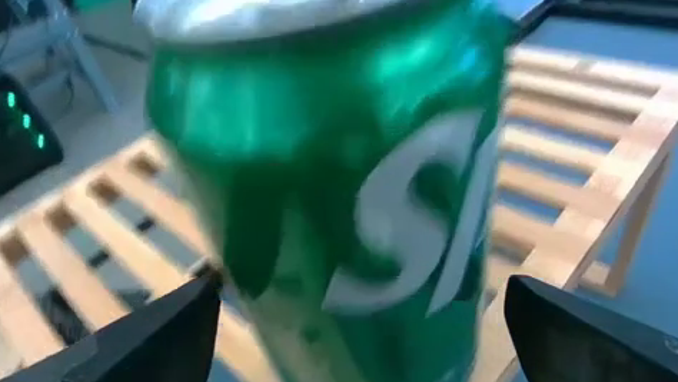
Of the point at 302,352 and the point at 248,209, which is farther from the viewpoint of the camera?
the point at 302,352

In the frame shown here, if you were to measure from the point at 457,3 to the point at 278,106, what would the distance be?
31 mm

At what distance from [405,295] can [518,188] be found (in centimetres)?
14.1

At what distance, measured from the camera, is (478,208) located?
94 mm

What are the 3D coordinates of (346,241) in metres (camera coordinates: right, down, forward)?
(0.001, 0.009, 0.081)

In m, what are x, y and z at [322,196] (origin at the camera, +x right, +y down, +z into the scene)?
(-0.003, 0.001, 0.074)

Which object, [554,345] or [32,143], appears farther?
[32,143]

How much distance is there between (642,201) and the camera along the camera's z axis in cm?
28.8

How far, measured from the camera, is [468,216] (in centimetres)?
9.1

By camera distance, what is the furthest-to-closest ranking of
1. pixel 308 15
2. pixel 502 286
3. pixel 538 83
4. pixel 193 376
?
1. pixel 538 83
2. pixel 502 286
3. pixel 193 376
4. pixel 308 15

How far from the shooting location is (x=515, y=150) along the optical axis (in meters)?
0.24

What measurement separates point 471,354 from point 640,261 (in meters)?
0.32

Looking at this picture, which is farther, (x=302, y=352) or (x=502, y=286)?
(x=502, y=286)

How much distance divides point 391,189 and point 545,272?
0.12 metres

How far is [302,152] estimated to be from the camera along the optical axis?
0.230 feet

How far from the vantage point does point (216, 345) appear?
0.549 ft

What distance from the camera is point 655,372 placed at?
6.5cm

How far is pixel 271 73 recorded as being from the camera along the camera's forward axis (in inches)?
2.73

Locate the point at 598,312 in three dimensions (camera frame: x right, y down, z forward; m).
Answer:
(0.047, 0.022, 0.084)

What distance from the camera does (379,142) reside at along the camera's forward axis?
72 millimetres

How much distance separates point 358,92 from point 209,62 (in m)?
0.02

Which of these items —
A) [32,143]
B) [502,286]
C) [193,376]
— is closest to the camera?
[193,376]

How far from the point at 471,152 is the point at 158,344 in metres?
0.06
